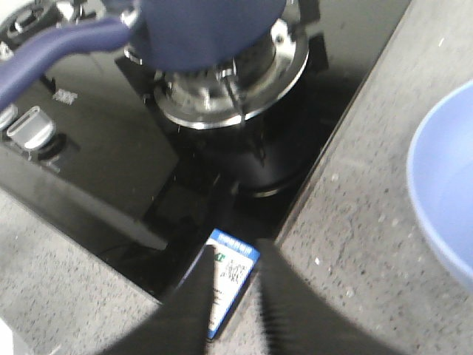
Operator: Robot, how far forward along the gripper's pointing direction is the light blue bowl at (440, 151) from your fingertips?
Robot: approx. 0.112 meters
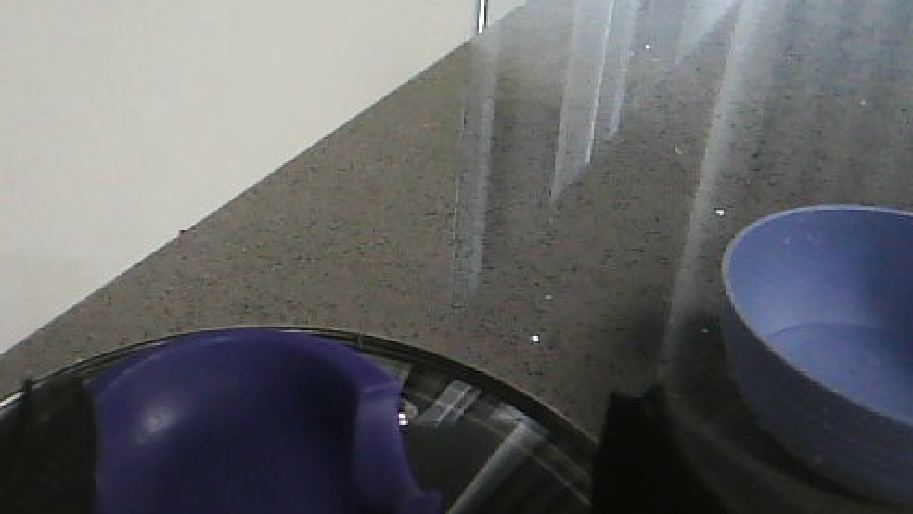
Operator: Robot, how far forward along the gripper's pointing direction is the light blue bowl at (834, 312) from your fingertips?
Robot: approx. 0.283 meters
